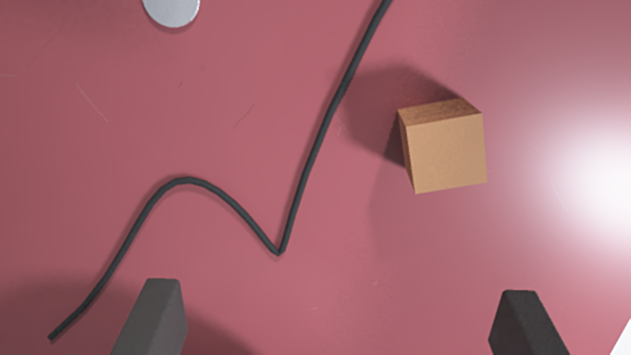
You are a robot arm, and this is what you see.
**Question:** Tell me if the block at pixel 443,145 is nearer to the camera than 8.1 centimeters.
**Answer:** no

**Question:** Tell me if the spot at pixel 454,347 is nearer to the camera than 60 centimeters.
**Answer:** yes

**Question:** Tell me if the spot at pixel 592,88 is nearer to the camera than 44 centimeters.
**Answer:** yes

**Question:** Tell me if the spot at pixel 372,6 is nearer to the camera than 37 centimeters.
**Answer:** yes

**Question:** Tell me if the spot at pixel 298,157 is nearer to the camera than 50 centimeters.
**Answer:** yes

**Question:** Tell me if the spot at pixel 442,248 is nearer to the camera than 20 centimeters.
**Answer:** no

